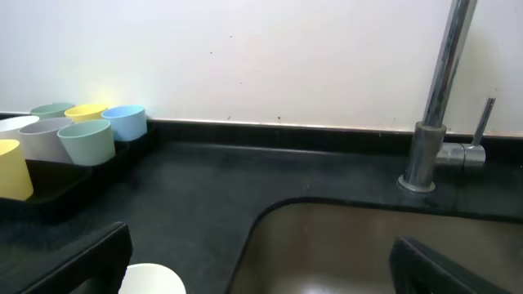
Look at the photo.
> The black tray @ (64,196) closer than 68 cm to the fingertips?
Yes.
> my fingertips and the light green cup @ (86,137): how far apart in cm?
Approximately 40.8 cm.
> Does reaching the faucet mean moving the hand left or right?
Right.
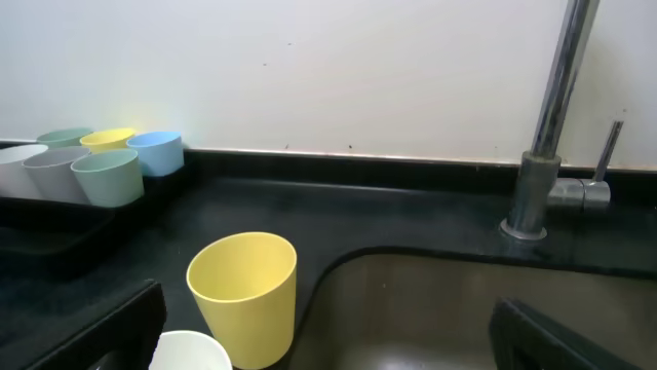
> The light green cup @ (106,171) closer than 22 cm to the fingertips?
No.
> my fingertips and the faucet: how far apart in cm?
Approximately 34.4 cm.
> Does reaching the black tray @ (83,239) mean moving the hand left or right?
Left.
